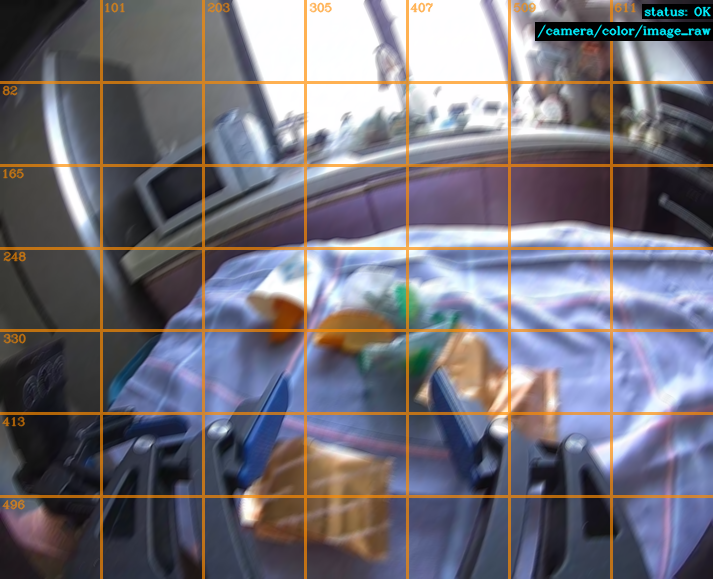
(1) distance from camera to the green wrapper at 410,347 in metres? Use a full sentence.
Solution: The estimated depth of the green wrapper at 410,347 from the camera is 0.176 m.
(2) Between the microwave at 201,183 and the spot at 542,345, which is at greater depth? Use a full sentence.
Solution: Checking the microwave at 201,183 against the spot at 542,345, the farther from the camera turns out to be the microwave at 201,183.
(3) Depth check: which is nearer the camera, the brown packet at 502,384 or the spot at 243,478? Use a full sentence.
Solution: Of the brown packet at 502,384 and the spot at 243,478, the one in front from the camera's view is the spot at 243,478.
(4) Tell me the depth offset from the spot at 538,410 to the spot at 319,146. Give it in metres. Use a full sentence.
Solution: Behind the spot at 538,410, at a greater camera distance, sits the spot at 319,146, by 0.860 m.
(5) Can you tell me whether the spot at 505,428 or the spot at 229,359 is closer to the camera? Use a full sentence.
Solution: Looking at the spot at 505,428 and the spot at 229,359, the camera sits closer to the spot at 505,428.
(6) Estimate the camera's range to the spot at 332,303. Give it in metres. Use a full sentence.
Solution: The spot at 332,303 sits 0.308 m from the camera.
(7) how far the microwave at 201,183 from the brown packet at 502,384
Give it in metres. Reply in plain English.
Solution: Straight-line distance, the microwave at 201,183 to the brown packet at 502,384: 0.915 m.
